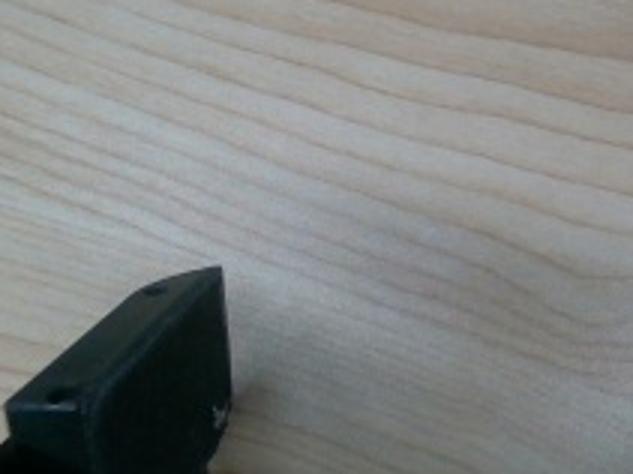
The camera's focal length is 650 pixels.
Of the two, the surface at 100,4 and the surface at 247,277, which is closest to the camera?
surface at 247,277
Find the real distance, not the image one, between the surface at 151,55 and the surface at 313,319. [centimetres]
7.0
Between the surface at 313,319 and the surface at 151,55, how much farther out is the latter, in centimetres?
3.6
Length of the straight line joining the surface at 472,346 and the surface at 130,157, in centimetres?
7.3
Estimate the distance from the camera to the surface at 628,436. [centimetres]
9.0
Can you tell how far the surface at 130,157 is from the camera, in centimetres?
13.0
